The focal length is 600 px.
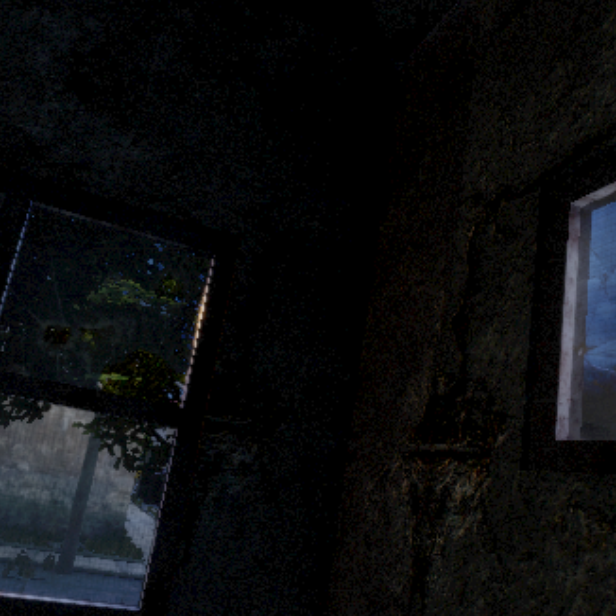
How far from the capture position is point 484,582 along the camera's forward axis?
8.34 ft

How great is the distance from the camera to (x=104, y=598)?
50.4ft

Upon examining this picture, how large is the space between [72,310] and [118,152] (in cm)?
386

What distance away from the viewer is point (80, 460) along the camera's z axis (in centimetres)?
2392

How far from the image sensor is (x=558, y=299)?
267 centimetres

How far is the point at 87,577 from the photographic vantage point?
17.5 meters

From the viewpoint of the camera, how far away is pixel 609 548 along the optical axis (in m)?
2.06

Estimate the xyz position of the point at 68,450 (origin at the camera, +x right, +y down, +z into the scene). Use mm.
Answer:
(-9827, 5893, 23834)

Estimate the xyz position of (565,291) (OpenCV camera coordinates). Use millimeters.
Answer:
(1083, -56, 2647)

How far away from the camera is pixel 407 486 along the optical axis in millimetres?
3274

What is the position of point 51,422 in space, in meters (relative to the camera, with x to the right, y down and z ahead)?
(-10.51, 4.74, 23.83)

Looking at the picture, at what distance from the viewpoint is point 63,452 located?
2374 cm

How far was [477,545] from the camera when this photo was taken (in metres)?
2.65
